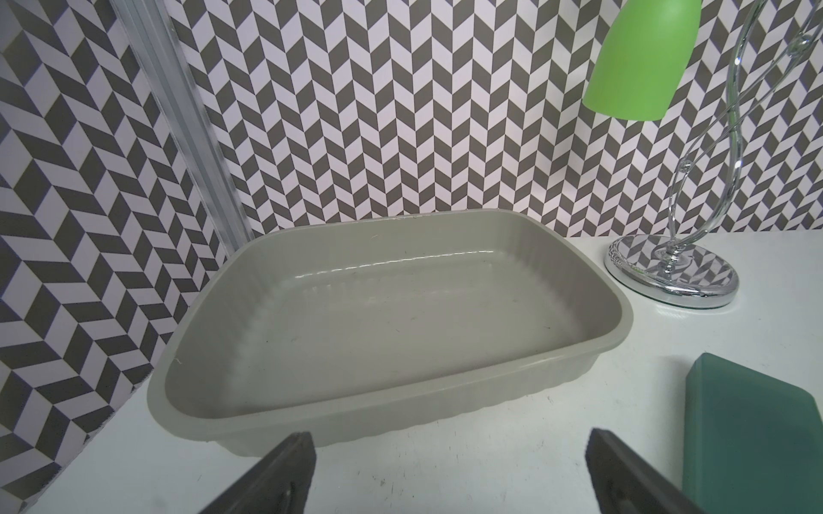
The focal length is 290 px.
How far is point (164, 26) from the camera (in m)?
0.311
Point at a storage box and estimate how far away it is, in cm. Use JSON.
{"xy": [401, 240], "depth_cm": 40.4}
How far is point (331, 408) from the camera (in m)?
0.168
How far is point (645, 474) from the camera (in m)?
0.066
